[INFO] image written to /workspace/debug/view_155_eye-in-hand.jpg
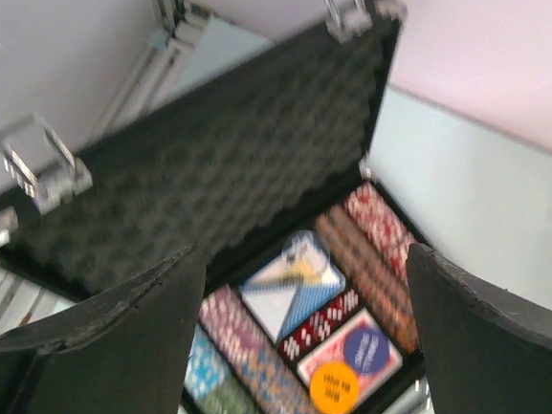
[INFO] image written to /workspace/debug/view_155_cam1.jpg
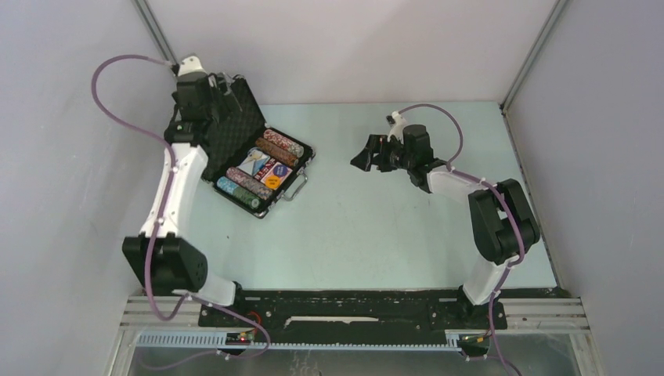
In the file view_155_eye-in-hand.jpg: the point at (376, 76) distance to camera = 33.6 centimeters
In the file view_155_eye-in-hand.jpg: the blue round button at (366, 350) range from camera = 40.9 centimeters
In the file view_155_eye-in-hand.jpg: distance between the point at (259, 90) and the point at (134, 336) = 19.3 centimeters
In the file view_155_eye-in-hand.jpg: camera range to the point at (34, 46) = 37.8 centimeters
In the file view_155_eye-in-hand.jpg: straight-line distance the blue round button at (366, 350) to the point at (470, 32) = 35.0 centimeters
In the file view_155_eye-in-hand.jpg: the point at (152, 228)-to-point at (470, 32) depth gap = 11.4 centimeters
